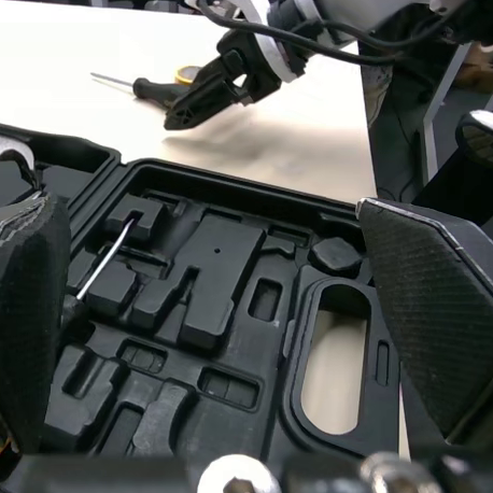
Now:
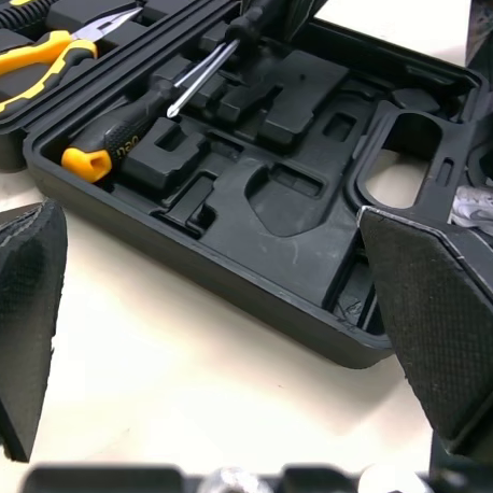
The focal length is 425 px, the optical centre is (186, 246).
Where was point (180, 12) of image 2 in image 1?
[82, 193]
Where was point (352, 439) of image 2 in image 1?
out of view
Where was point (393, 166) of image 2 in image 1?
[329, 331]
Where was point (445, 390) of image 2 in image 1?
on the gripper
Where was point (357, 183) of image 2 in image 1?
[293, 404]
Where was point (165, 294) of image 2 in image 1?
out of view
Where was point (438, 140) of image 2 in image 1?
[369, 306]
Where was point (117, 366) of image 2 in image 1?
out of view
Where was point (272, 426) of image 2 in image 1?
out of view
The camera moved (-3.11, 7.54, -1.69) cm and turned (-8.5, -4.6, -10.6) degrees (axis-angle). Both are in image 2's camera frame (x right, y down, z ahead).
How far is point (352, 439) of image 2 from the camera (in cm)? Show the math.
Match in image 1: out of view, so can't triangulate
Depth ~ 15.6 cm
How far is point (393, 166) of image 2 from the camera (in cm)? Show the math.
Match in image 1: (329, 331)
Lens distortion: small
Corrected for the turn = (329, 331) rotated by (8.5, 4.6, 10.6) degrees = (352, 297)
Shift in y = 297 - 166 = 131 px
Pixels from centre = 297 - 246 = 51 px
Depth = (focal length * move down - pixels from centre * move ahead) / shift = (425 * 7.54 - 51 * (-1.69)) / 131 = (3204.5 - (-86.19)) / 131 = 3290.69 / 131 = 25.1 cm
